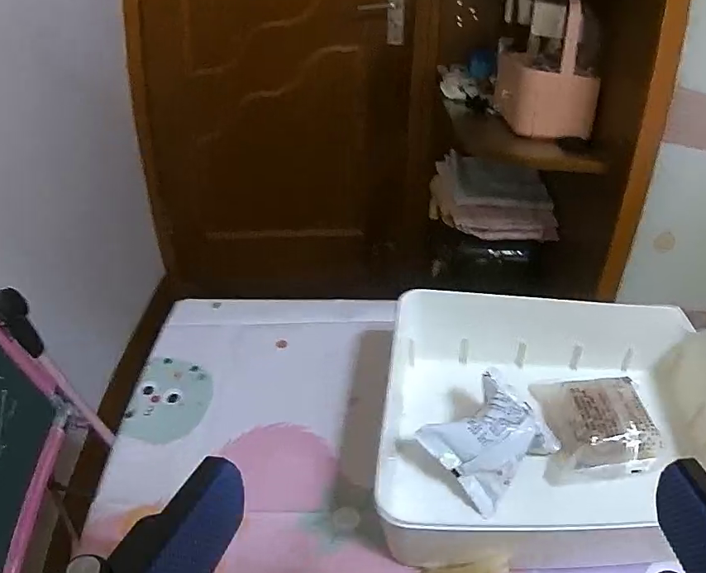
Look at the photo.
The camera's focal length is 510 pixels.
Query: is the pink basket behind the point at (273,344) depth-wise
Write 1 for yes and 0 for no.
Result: 1
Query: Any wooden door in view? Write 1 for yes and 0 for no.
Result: 1
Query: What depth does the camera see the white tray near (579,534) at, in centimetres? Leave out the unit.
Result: 27.8
